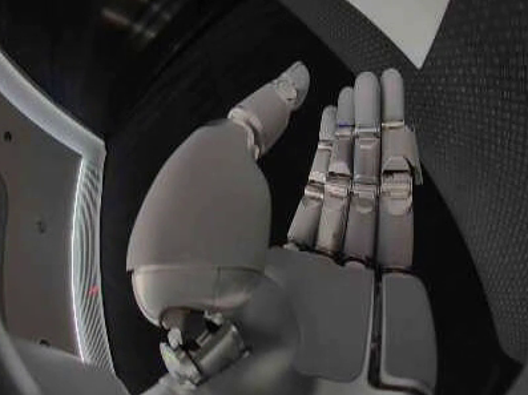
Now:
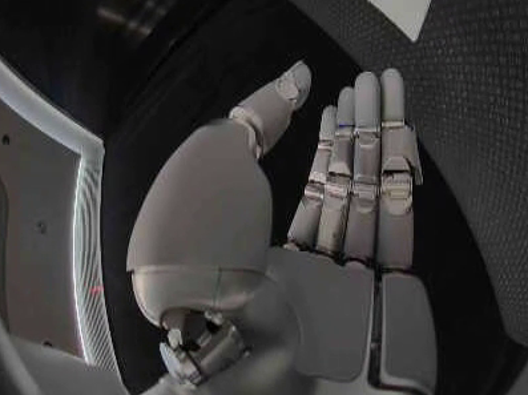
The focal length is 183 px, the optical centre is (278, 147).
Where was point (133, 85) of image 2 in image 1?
[136, 88]
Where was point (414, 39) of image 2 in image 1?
[420, 65]
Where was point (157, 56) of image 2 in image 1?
[161, 60]
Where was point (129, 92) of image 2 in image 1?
[132, 94]
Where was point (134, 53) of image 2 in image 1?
[138, 56]
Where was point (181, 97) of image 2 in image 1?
[184, 103]
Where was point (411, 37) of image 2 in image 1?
[417, 64]
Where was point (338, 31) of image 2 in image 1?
[342, 49]
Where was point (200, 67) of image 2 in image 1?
[203, 73]
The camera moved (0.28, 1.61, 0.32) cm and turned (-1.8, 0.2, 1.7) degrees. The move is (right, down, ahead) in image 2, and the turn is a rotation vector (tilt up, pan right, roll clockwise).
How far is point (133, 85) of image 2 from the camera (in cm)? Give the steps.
In image 1: (136, 88)
Lens distortion: too large to triangulate
Depth by eye ≈ 143.2 cm
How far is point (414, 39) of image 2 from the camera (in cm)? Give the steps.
In image 1: (420, 65)
Lens distortion: too large to triangulate
Depth by eye ≈ 17.9 cm
